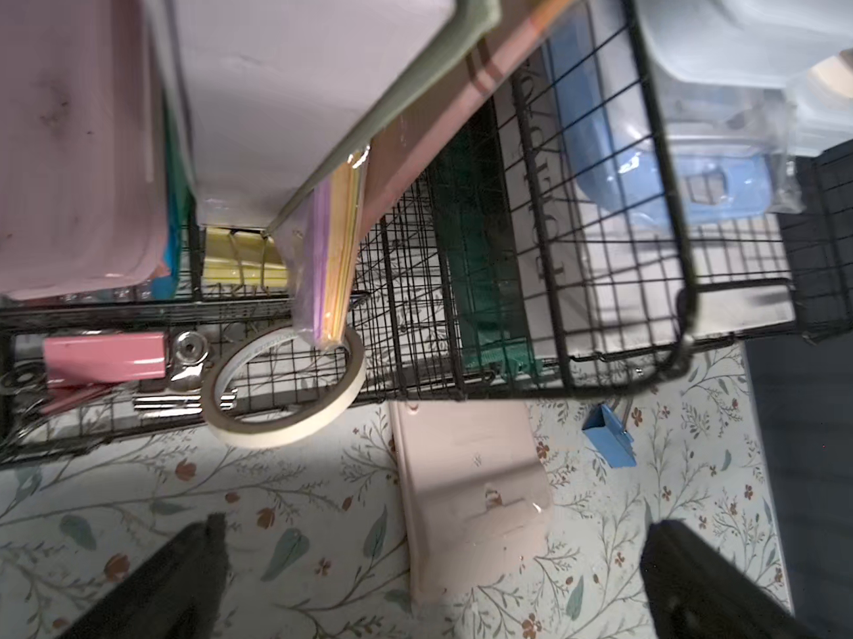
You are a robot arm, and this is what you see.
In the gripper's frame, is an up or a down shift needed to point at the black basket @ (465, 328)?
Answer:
down
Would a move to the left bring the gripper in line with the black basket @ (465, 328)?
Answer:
no
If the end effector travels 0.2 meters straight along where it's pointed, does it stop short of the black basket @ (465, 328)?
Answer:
no
